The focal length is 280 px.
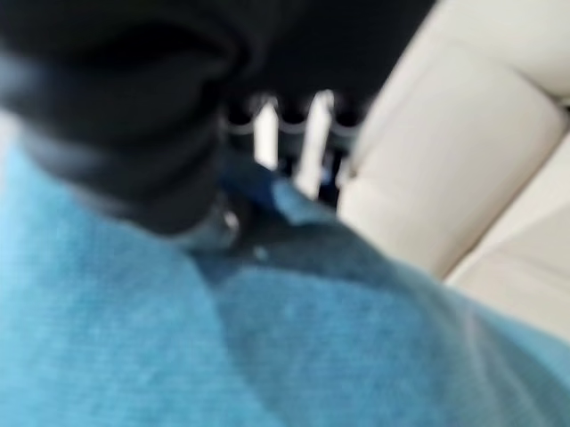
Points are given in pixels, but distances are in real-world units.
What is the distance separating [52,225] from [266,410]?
0.088m

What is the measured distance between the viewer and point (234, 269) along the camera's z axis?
9.6cm

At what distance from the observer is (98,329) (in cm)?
8.4

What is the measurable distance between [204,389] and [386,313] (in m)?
0.062

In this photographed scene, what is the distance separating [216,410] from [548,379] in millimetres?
129

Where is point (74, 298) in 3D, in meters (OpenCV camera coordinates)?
(-0.059, 0.022, 0.085)

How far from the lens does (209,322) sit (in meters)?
0.089

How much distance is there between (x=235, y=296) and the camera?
0.093 meters

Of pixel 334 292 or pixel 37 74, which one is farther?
pixel 334 292

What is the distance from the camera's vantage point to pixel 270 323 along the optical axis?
0.090 meters

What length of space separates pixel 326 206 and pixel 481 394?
0.274 ft

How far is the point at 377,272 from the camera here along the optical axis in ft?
0.328

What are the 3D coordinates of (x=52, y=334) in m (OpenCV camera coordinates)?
(-0.064, 0.031, 0.082)

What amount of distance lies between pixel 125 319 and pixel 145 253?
0.021 meters

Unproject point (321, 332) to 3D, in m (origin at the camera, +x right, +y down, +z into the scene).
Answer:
(0.016, 0.034, 0.090)

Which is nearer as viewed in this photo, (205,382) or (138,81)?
(138,81)

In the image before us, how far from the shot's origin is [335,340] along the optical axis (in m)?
0.089

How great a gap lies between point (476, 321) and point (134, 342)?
4.81 inches

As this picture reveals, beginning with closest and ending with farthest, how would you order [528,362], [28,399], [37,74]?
[37,74]
[28,399]
[528,362]

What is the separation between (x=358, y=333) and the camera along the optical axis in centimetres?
9.1

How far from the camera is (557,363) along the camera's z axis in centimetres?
11.4

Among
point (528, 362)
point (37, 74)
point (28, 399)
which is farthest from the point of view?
point (528, 362)
